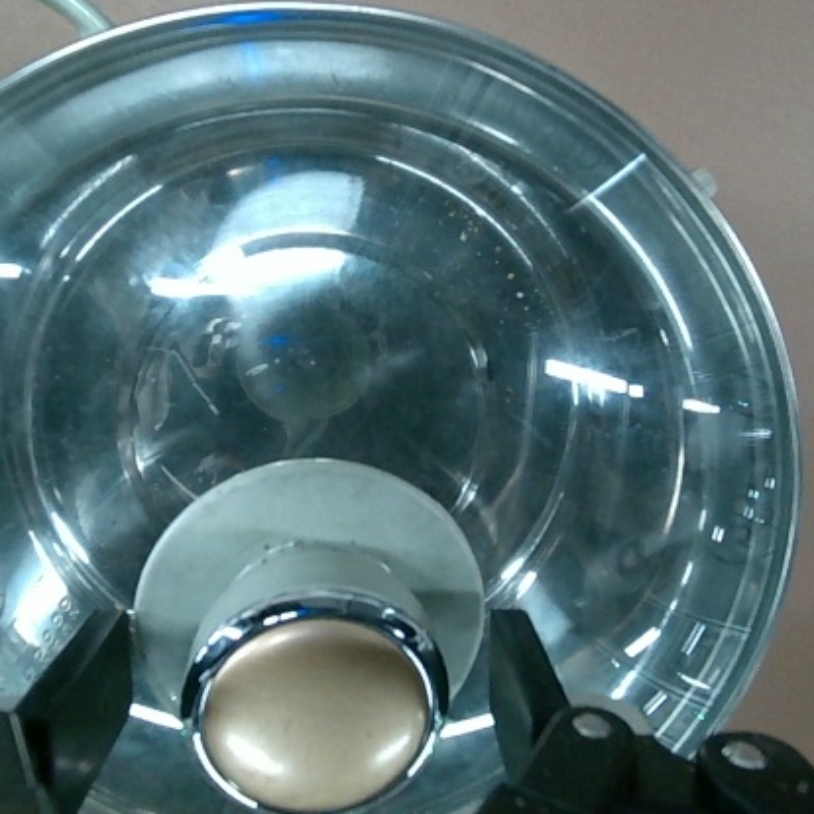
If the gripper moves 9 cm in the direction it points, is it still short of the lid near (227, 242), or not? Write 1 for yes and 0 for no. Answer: 0
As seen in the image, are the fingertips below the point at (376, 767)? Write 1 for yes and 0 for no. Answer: 0
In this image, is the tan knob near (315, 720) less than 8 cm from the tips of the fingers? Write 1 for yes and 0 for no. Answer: 1
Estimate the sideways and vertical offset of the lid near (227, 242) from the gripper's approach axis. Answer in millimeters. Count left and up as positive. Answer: +23, +87
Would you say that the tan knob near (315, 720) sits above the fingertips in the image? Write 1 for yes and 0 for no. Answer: 0
